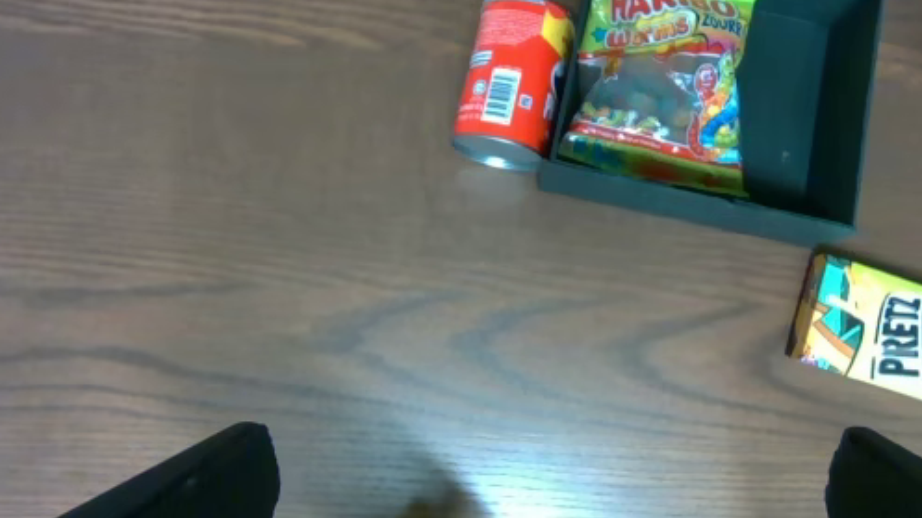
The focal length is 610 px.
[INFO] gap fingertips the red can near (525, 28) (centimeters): 35
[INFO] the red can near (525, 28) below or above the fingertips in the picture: above
